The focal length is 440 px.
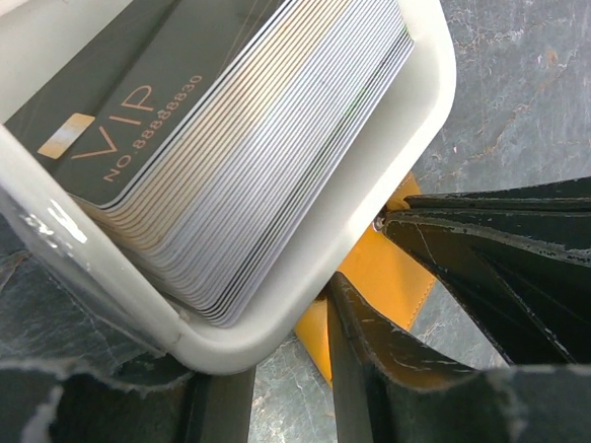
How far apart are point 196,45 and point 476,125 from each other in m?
0.207

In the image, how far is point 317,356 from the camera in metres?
0.173

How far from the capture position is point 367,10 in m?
0.096

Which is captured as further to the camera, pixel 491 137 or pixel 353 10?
pixel 491 137

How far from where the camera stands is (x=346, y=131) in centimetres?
9.5

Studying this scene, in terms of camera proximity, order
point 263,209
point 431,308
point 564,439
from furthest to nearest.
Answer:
point 431,308, point 263,209, point 564,439

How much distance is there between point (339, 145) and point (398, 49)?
30mm

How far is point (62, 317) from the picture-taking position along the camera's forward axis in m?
0.113

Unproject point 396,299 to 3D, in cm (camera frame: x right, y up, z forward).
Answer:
(4.6, -3.5, 19.7)

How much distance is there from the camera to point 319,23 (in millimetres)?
87

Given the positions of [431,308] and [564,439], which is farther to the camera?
[431,308]

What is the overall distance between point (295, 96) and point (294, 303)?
0.131ft

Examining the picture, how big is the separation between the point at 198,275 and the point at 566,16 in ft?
1.189

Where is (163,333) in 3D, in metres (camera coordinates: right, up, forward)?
(-0.021, -0.018, 0.070)

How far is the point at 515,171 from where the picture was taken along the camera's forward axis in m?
0.288

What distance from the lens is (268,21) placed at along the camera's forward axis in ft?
0.259

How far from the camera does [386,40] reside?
0.100 metres

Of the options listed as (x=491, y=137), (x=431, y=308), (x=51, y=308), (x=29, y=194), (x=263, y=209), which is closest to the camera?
(x=29, y=194)

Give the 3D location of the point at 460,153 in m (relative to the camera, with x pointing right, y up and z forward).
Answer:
(0.090, 0.037, 0.239)

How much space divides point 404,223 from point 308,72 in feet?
0.272

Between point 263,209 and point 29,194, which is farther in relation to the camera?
point 263,209

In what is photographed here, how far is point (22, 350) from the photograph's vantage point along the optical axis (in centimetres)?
10.7
